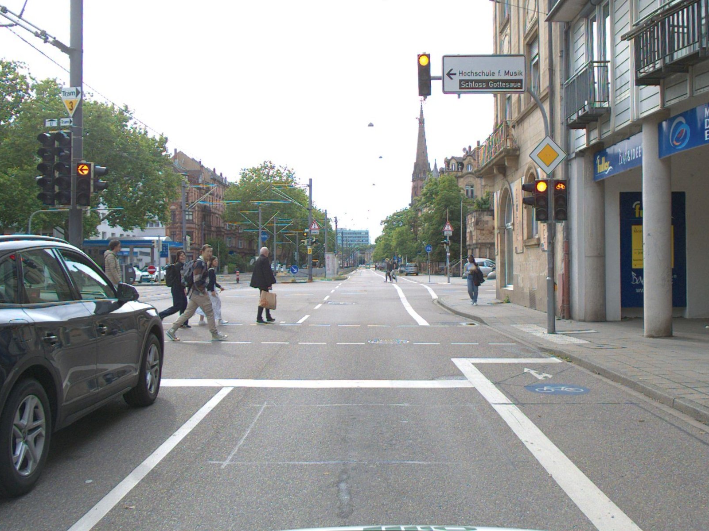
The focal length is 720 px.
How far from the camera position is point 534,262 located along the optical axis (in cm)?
2056

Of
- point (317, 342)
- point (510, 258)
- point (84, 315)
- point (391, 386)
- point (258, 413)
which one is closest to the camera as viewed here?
point (84, 315)

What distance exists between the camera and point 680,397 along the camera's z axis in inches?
289

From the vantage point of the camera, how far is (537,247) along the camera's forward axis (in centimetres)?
2026

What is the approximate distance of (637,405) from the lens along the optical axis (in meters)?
7.29

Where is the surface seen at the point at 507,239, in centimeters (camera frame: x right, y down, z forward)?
(556, -91, 2577)

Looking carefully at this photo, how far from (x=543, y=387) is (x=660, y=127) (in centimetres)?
697

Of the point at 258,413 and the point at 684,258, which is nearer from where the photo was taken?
the point at 258,413

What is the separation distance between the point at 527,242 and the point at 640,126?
22.3 feet

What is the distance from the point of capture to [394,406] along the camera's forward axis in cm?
733

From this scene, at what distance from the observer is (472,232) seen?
78.2m

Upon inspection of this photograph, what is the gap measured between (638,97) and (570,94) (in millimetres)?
2861

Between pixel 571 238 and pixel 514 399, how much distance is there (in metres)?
10.7

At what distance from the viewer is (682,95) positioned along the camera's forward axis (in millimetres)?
11740

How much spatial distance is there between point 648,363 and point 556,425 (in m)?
3.68

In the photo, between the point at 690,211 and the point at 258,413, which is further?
the point at 690,211

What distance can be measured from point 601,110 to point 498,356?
6.29m

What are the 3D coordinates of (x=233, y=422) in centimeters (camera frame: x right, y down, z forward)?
(-110, 137, 661)

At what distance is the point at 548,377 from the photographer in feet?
29.7

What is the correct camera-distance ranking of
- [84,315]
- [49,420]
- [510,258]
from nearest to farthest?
1. [49,420]
2. [84,315]
3. [510,258]

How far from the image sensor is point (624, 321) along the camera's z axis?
16268 mm

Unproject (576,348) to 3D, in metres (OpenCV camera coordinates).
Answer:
(3.54, 1.27, 11.28)

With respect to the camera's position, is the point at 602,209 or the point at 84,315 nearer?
the point at 84,315
